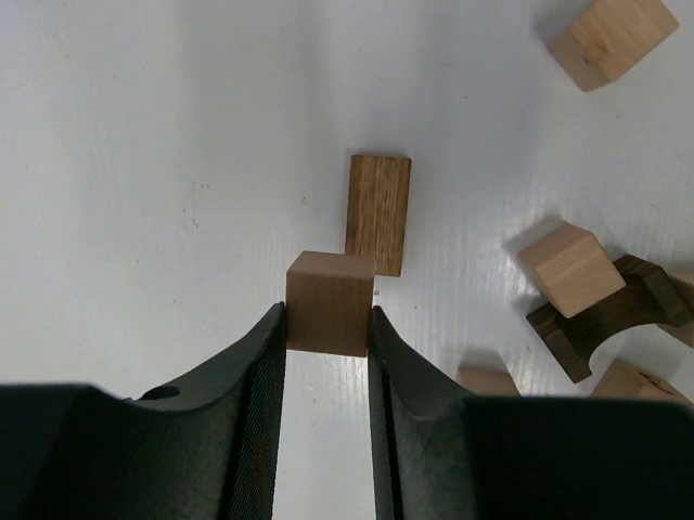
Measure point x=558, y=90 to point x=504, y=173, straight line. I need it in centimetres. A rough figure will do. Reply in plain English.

Roughly 5cm.

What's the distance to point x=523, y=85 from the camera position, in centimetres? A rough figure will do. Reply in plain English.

20cm or so.

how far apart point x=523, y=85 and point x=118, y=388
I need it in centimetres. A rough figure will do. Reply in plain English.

Estimated: 30cm.

